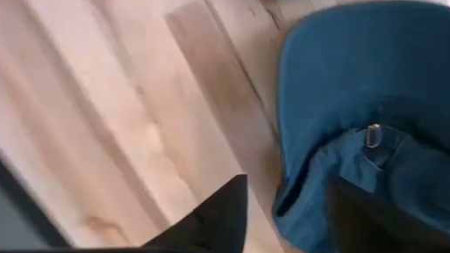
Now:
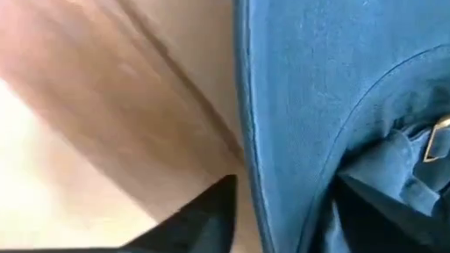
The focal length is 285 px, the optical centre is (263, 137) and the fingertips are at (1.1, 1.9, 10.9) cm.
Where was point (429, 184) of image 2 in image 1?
[371, 159]
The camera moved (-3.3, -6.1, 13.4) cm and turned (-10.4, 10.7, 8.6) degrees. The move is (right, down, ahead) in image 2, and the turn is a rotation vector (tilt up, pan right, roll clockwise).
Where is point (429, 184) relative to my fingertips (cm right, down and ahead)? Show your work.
Match in image 1: (371, 159)
Lens distortion: small
Without the rotation = (371, 159) rotated by (10.4, -10.7, -8.6) degrees = (312, 96)
Disparity in x = 312 - 429 = -117 px
Pixels from centre = 312 - 263 = 49 px
Depth = (focal length · move right - pixels from centre · move ahead) / disparity = (285 · (-3.3) - 49 · 13.4) / (-117) = (-940.5 - 656.6) / (-117) = -1597.1 / (-117) = 13.7 cm
Right of the camera = (x - centre x) · depth / focal length = (429 - 263) · 13.7 / 285 = 8.0 cm
Down from the camera = (y - centre y) · depth / focal length = (184 - 137) · 13.7 / 285 = 2.3 cm
From the fingertips = (right, down, depth) - fingertips = (8.0, 2.3, 13.7) - (1.1, 1.9, 10.9) = (6.9, 0.4, 2.8) cm
Between the fingers? no
